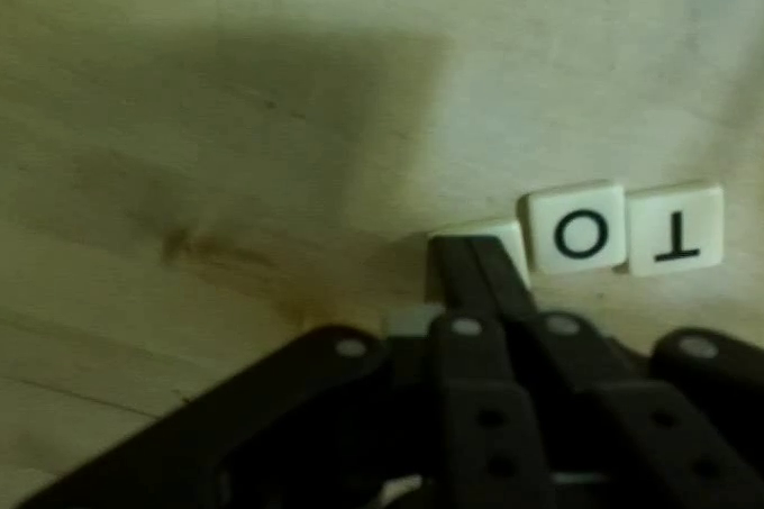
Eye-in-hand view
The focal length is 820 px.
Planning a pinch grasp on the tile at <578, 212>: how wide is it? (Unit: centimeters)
1.9 centimetres

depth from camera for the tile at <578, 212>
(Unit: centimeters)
16.8 centimetres

